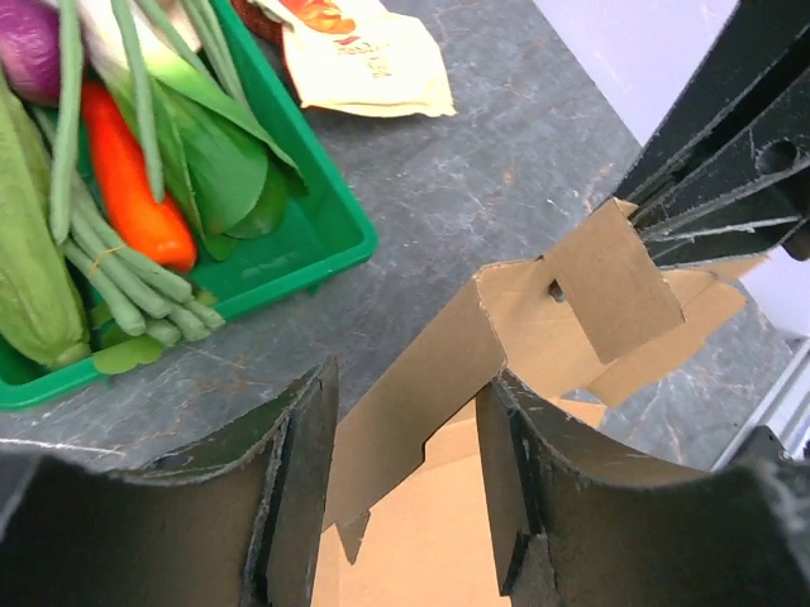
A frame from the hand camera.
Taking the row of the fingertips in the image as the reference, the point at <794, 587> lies below it.
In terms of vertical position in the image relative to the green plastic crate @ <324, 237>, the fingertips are further down.
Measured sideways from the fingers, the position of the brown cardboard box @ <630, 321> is 6 cm right.
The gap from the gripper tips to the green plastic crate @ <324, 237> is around 28 cm.
